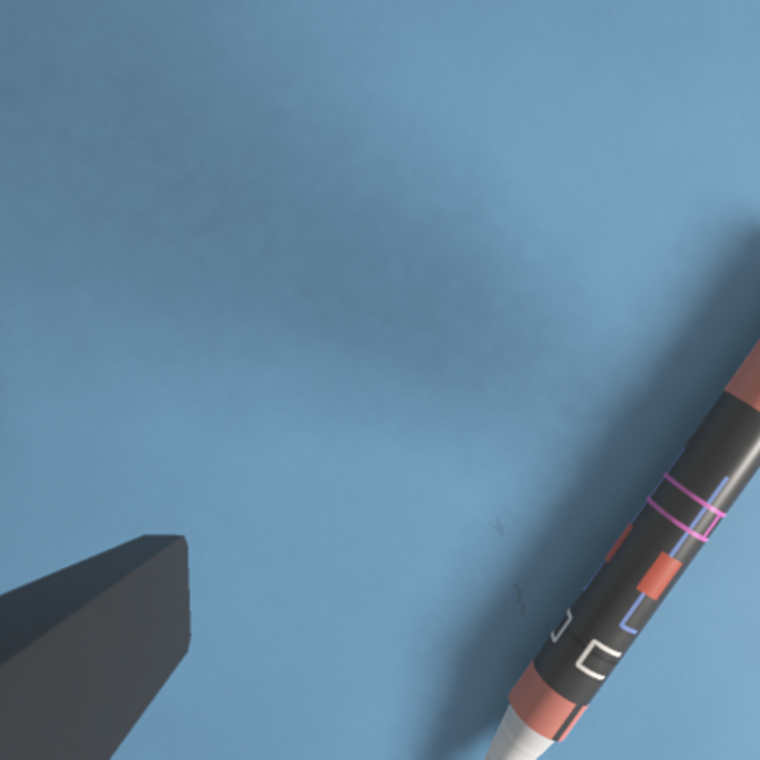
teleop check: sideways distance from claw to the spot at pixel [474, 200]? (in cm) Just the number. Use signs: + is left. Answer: +1.3
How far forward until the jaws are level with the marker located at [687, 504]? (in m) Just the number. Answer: 0.028
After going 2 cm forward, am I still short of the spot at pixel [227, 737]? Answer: yes
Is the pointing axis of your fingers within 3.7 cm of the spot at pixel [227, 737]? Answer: no
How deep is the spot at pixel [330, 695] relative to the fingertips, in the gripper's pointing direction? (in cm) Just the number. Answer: 3.9
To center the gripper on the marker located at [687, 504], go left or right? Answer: right
